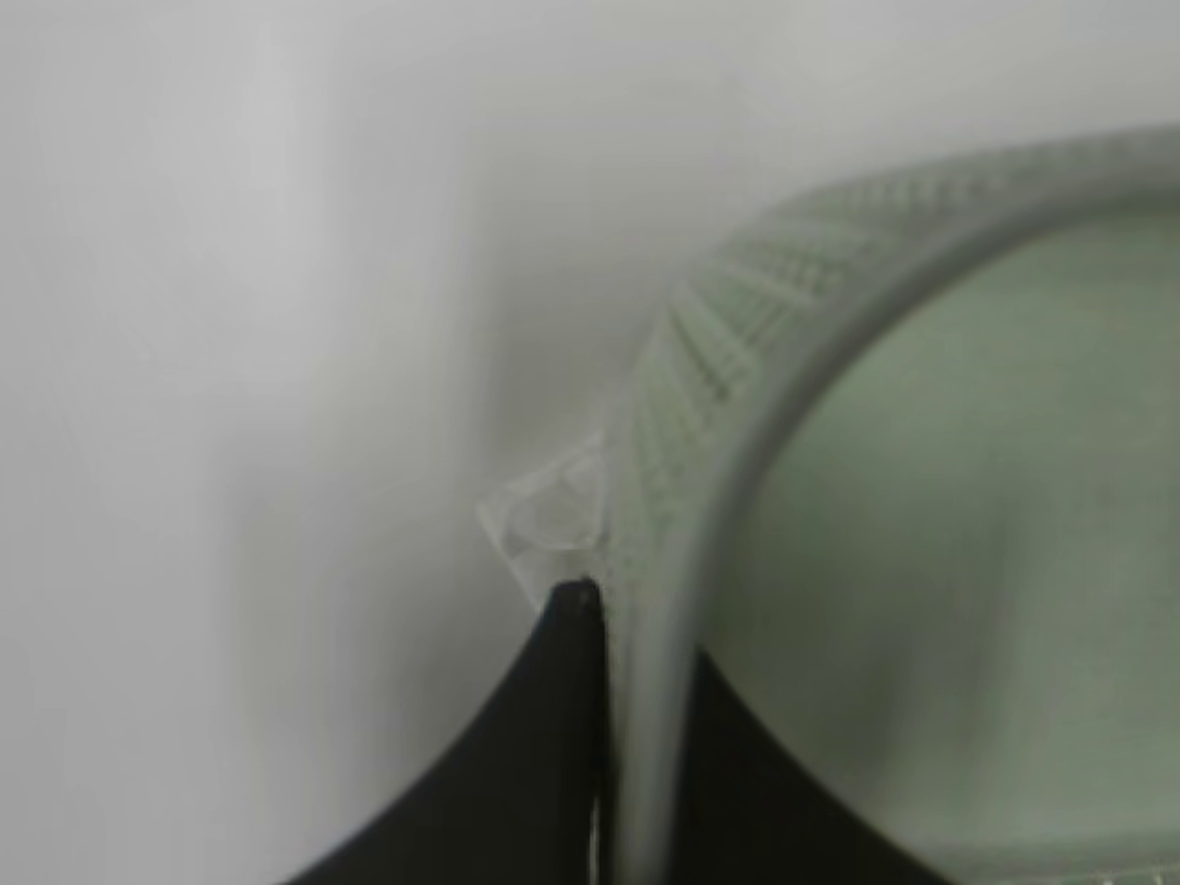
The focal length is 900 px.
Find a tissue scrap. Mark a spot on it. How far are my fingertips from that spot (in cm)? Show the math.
Where the fingertips would meet: at (612, 662), depth ≈ 12.0 cm
Tissue scrap: at (544, 526), depth ≈ 18.2 cm
Forward = object depth - fingertip depth = 18.2 - 12.0 = 6.2 cm
Right of the fingertips ≈ -1.3 cm
Down from the fingertips ≈ -1.1 cm
Straight-line distance = √(forward² + right² + down²) = √(6.2² + (-1.3)² + (-1.1)²) = 6.4 cm
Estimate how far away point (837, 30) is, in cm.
17.4
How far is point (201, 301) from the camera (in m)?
0.17
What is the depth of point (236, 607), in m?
0.19
